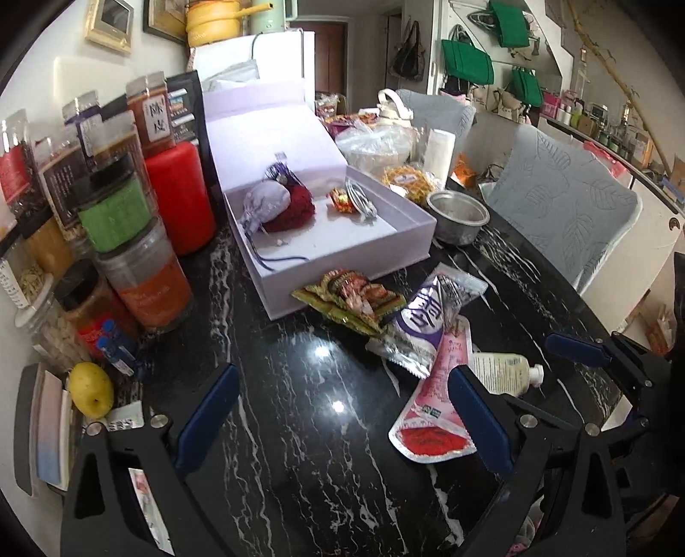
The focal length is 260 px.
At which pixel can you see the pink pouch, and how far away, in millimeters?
[437, 399], 195 millimeters

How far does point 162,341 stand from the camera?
0.786 ft

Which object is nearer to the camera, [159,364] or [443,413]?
[443,413]

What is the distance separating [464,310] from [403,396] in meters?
0.131

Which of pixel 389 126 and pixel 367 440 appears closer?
pixel 367 440

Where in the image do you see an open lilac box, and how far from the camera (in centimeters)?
(343, 262), 26.6 centimeters

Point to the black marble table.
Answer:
(300, 429)

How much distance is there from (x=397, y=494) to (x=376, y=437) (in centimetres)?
5.2

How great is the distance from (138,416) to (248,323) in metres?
0.157

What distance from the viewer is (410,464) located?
16.8cm

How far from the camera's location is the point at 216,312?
0.271 m

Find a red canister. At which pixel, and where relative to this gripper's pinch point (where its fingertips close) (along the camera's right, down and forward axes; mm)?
(180, 197), offset (-212, -157, 155)

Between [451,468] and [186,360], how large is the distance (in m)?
0.264

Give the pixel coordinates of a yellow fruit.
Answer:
(90,388)

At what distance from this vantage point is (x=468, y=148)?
195.8 cm

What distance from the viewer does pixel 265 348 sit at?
0.243m

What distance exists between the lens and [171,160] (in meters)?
0.250

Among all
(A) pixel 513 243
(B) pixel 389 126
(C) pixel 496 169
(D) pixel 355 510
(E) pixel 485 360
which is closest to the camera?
(D) pixel 355 510

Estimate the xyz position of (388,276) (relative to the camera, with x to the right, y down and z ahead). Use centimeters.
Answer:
(5.7, -1.7, 31.6)

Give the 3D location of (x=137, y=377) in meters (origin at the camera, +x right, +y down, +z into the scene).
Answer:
(-0.214, 0.092, 0.204)

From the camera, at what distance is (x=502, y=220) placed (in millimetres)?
439

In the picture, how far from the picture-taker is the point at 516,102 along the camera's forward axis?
1543 millimetres
